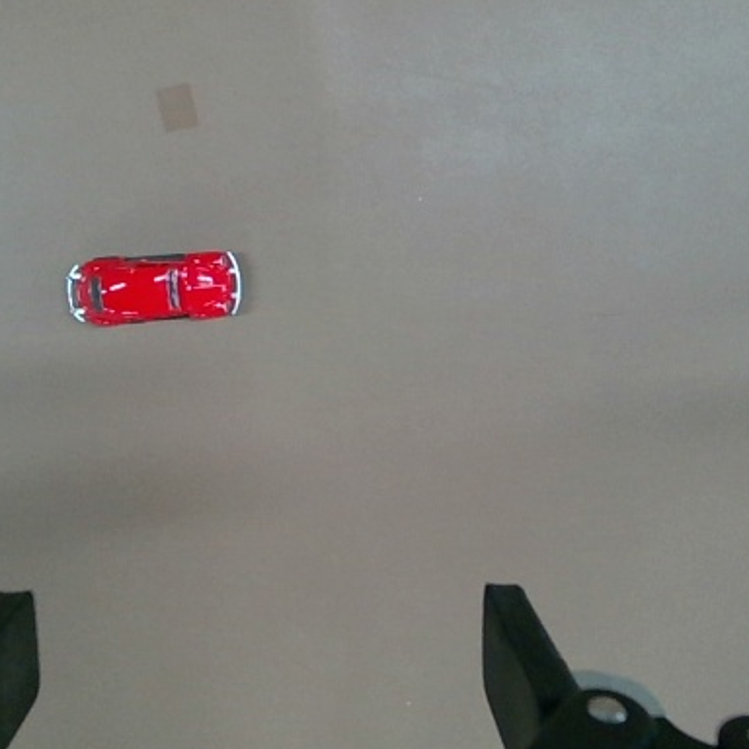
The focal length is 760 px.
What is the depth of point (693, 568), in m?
0.563
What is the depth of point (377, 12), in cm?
50.5
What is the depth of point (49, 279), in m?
0.525
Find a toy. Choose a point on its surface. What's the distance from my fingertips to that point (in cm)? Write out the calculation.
Where the fingertips would meet: pixel (264, 602), depth ≈ 16.4 cm
Toy: pixel (153, 287), depth ≈ 50.1 cm
Forward = object depth - fingertip depth = 50.1 - 16.4 = 33.7 cm
Right of the fingertips ≈ -9.5 cm
Down from the fingertips ≈ -8.1 cm
Distance = √(forward² + right² + down²) = √(33.7² + (-9.5)² + (-8.1)²) = 35.9 cm
